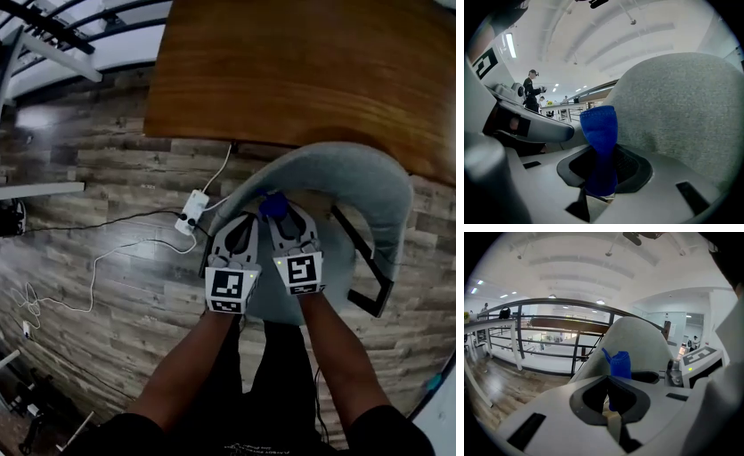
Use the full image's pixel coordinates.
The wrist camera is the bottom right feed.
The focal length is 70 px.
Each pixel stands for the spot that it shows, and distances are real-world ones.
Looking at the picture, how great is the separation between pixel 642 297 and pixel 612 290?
2851 millimetres

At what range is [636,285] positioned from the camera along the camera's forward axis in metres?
2.324

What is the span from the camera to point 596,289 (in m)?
3.979

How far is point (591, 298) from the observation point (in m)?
5.127

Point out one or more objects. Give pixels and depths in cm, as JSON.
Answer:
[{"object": "cloth", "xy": [618, 363], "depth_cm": 12.4}]

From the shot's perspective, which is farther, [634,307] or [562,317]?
[634,307]

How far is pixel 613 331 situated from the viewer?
0.190 m

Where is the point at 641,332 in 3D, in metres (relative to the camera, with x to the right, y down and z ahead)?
(0.135, -0.039, 0.226)

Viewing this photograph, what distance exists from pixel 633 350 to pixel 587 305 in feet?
2.619

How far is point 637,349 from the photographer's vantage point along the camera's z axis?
21.1cm

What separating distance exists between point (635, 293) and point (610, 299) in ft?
10.427

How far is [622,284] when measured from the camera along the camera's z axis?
10.616 feet

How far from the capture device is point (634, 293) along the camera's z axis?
248.9 cm

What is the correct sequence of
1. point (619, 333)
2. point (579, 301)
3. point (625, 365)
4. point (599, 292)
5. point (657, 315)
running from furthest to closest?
1. point (599, 292)
2. point (657, 315)
3. point (579, 301)
4. point (619, 333)
5. point (625, 365)

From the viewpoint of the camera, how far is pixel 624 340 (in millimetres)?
196

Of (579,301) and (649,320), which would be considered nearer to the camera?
(579,301)

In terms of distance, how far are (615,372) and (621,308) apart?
4.519m

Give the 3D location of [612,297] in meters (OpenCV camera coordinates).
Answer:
(0.585, -3.750, 4.798)
